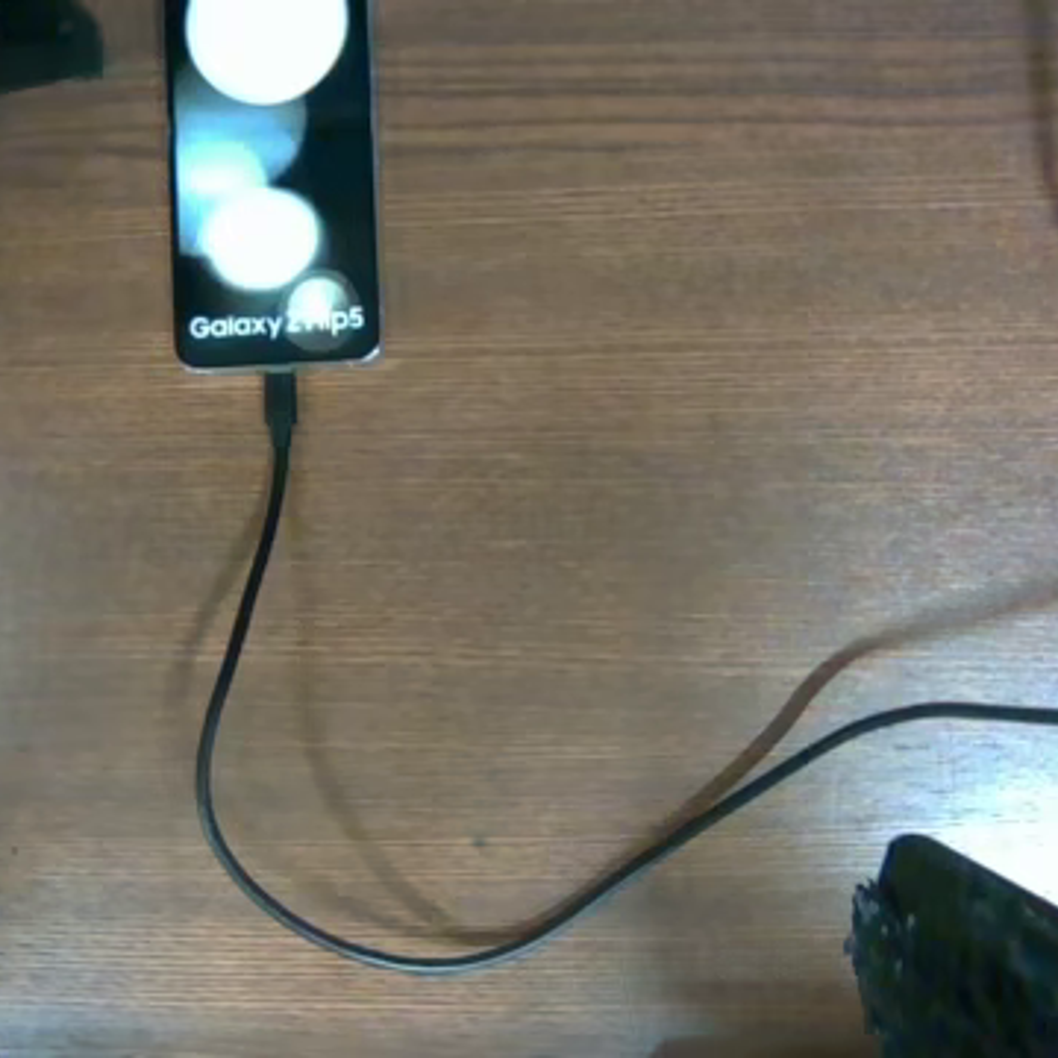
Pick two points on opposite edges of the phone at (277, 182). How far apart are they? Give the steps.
Real size ≈ 7.1 cm
Endpoints: (172, 186), (375, 180)
Size in pixels = √((375 − 172)² + (186 − 180)²) = 203 px
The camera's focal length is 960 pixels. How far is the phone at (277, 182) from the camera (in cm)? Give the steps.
Distance from the camera = focal length × real size / size in pixels = 960 × 7.1 / 203 = 33.6 cm
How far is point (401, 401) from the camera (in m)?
0.325
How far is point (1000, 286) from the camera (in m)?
0.309
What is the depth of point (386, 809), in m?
0.322
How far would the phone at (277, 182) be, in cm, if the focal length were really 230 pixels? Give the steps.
Distance from the camera = focal length × real size / size in pixels = 230 × 7.1 / 203 = 8.0 cm
